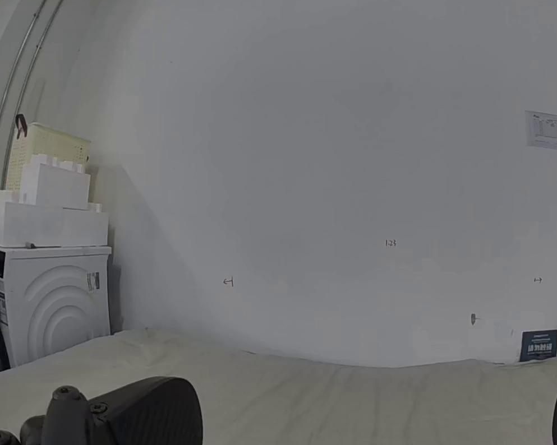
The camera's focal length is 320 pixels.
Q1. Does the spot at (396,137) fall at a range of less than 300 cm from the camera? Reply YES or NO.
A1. YES

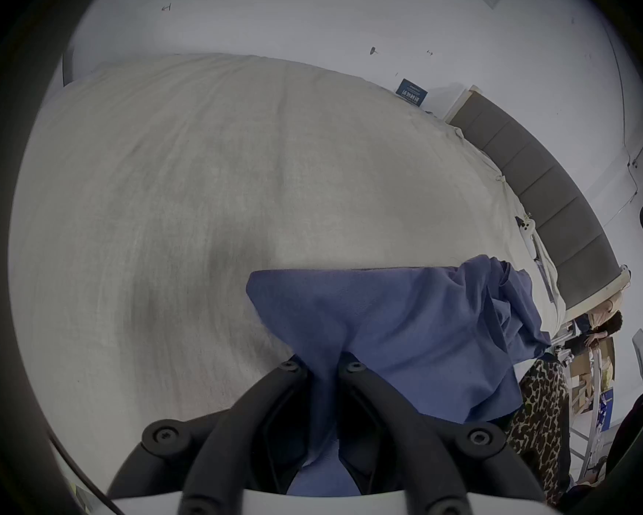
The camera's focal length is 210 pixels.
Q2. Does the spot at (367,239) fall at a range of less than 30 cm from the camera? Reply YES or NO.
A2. YES

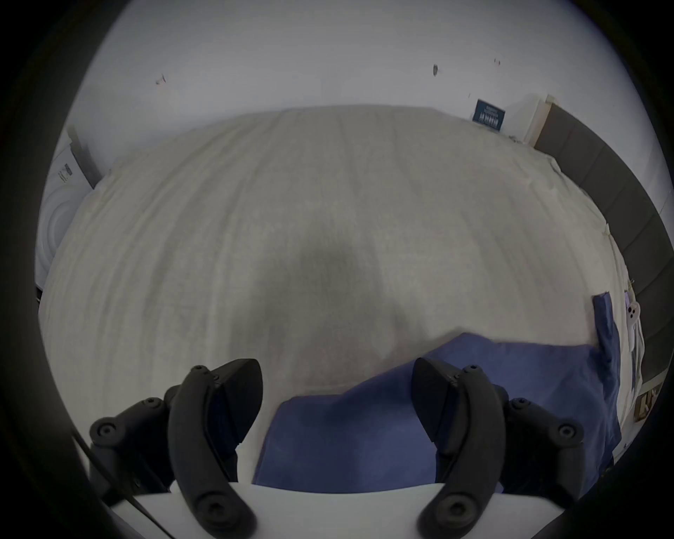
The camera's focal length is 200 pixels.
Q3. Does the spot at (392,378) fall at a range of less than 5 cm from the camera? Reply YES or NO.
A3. NO

